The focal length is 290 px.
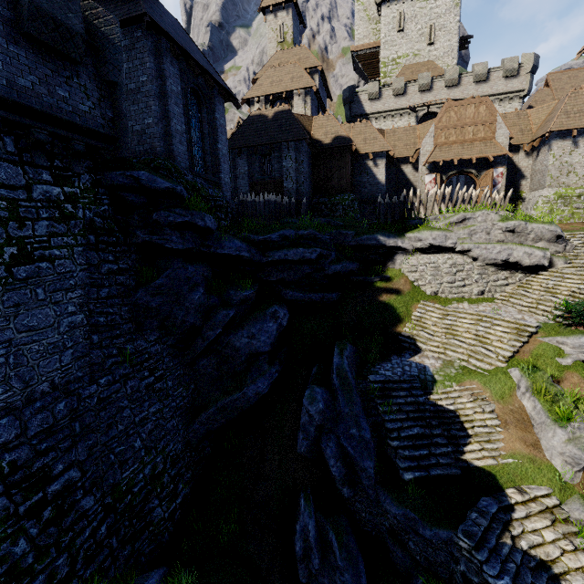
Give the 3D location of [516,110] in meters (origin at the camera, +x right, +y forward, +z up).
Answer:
(20.18, 26.20, 16.25)

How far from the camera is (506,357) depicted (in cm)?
1296

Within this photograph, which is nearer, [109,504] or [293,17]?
[109,504]

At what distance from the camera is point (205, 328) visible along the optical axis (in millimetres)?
12570

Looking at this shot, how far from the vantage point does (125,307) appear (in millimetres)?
9977

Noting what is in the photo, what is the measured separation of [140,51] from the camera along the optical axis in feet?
36.3

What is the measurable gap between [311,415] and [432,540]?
511 cm

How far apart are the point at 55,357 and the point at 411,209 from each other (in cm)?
2110

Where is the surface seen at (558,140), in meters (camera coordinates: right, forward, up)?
(20.22, 22.12, 11.51)

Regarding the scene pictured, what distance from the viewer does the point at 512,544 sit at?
8.46 m

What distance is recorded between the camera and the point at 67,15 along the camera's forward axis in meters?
7.34

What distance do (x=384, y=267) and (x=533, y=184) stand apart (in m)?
17.3

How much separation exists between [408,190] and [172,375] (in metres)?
26.6

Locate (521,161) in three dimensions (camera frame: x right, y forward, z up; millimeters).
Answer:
(19833, 25234, 11316)

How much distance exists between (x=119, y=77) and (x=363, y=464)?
1502 cm

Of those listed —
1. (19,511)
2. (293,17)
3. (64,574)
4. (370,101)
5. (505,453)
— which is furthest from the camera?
(370,101)

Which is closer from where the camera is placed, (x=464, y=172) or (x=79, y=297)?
(x=79, y=297)

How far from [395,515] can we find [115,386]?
984cm

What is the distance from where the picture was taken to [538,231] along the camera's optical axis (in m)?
17.2

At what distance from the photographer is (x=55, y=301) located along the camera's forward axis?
800 cm

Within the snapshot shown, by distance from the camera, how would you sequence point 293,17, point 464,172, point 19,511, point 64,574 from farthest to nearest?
point 293,17 → point 464,172 → point 64,574 → point 19,511

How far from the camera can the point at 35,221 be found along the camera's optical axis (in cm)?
751

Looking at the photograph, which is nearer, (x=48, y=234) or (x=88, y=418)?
(x=48, y=234)
